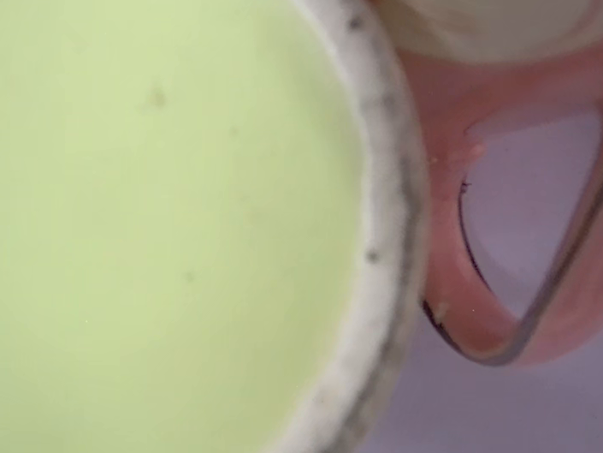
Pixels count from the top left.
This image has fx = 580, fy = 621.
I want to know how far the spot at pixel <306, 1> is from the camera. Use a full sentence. Along the camera's viewing axis, the spot at pixel <306, 1> is 5.3 cm out.
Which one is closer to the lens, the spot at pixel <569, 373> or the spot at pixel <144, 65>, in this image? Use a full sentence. Measured from the camera, the closer of the spot at pixel <569, 373> and the spot at pixel <144, 65> is the spot at pixel <144, 65>.
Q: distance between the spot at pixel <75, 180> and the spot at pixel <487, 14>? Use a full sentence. The spot at pixel <487, 14> lies at a distance from the spot at pixel <75, 180> of about 4.6 cm.
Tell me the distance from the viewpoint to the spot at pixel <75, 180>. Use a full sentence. Measured from the camera, the spot at pixel <75, 180> is 4.9 cm away.
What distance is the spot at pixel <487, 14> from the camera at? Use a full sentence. The distance between the lens and the spot at pixel <487, 14> is 6.3 cm.
